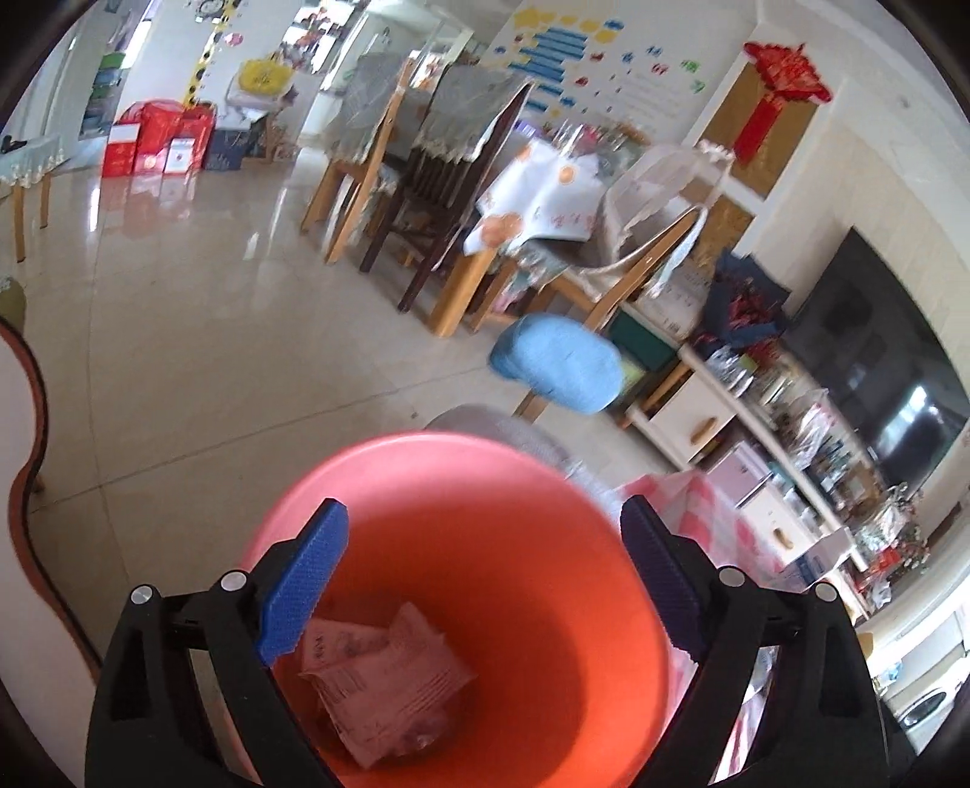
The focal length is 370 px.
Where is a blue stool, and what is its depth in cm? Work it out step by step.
Pixel: (567, 365)
Edge pixels: (549, 314), (560, 404)
Apparent size = sqrt((560 - 549)**2 + (404 - 314)**2) = 91 px
Physical size ~ 15.3 cm
Depth = focal length * physical size / apparent size = 370 * 15.3 / 91 = 62.2 cm
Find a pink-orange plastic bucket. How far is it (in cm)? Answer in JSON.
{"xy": [466, 529], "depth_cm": 22.5}
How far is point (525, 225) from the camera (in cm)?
109.6
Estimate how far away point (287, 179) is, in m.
2.04
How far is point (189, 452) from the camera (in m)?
0.56
